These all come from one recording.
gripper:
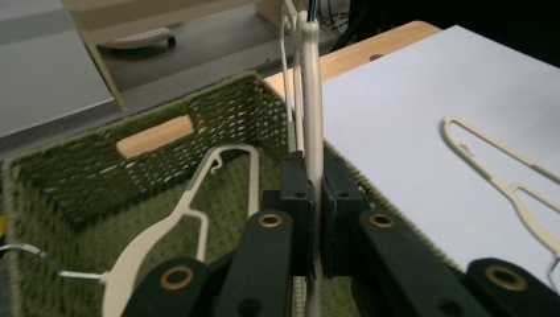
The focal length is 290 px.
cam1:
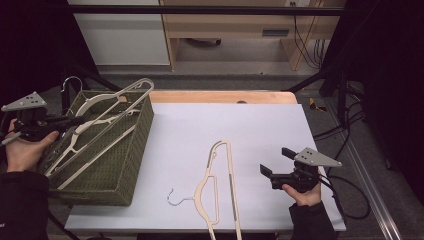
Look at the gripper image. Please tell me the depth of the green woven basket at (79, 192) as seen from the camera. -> 30.5 cm
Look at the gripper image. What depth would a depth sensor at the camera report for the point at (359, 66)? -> 57.0 cm
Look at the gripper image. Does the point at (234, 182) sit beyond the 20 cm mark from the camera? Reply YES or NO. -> YES
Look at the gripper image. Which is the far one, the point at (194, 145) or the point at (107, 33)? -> The point at (107, 33)
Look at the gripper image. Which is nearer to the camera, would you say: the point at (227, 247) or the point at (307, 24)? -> The point at (307, 24)
